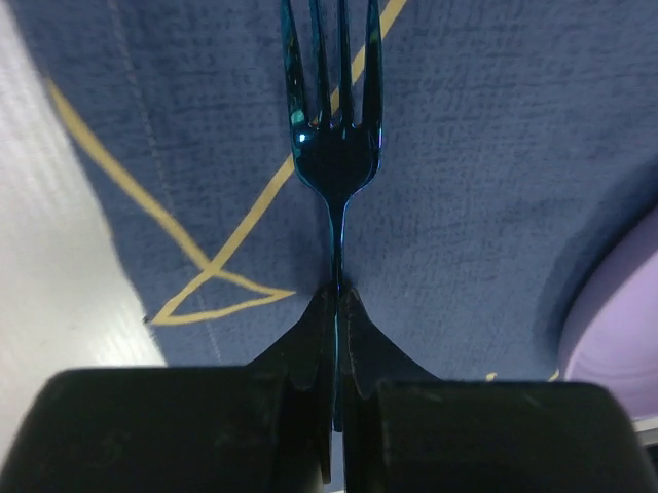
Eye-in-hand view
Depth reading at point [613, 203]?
roughly 15.2 centimeters
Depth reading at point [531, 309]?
roughly 18.5 centimeters
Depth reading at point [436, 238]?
roughly 14.5 centimeters
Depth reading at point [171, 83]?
roughly 9.7 centimeters
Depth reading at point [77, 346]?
roughly 14.7 centimeters
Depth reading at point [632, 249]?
roughly 15.2 centimeters
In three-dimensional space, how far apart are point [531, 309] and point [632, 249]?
roughly 4.9 centimeters
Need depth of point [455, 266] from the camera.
roughly 15.6 centimeters
